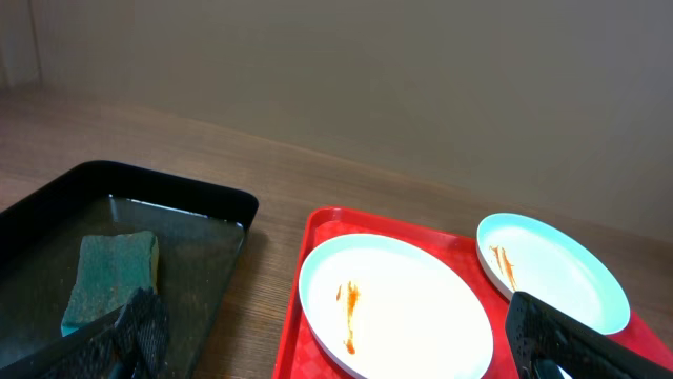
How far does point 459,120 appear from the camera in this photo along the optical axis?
0.584 m

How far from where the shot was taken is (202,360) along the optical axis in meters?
0.247

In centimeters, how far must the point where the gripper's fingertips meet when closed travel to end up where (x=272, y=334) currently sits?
21.0

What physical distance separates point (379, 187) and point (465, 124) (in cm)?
19.1

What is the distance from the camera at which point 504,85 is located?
553 millimetres

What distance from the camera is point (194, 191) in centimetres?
36.7

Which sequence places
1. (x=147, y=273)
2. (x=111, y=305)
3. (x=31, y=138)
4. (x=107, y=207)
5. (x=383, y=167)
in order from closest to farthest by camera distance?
1. (x=111, y=305)
2. (x=147, y=273)
3. (x=107, y=207)
4. (x=31, y=138)
5. (x=383, y=167)

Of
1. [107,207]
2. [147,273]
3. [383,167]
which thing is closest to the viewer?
[147,273]

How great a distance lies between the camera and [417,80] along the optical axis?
554 millimetres

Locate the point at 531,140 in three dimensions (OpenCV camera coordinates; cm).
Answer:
(34.3, -8.7, 59.8)

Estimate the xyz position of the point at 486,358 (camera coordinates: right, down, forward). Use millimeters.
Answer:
(126, 142, 287)

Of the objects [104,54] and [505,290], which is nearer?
[505,290]

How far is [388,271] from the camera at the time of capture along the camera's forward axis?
0.374 m

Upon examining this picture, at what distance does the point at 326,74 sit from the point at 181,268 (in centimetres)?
37.7

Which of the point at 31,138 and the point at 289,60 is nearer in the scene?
the point at 31,138

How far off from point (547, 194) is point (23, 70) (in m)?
0.930

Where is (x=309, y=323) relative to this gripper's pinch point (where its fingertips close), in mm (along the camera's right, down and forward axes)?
(-22, 75, 184)

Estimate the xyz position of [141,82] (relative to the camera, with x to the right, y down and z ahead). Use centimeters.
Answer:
(-32.8, -18.0, 56.8)

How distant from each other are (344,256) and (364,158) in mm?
289

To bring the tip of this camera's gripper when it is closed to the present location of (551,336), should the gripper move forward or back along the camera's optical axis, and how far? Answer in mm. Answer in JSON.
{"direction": "back", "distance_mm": 20}

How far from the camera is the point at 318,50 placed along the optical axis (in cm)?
53.6

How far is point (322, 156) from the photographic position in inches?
23.81

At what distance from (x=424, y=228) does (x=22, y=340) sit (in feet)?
1.303

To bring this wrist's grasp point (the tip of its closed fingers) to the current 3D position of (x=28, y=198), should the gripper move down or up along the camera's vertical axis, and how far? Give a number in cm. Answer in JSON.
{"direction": "up", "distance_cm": 2.7}

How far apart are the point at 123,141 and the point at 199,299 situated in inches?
12.36

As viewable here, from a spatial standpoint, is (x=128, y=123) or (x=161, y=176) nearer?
(x=161, y=176)

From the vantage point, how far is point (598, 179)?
2.071 feet
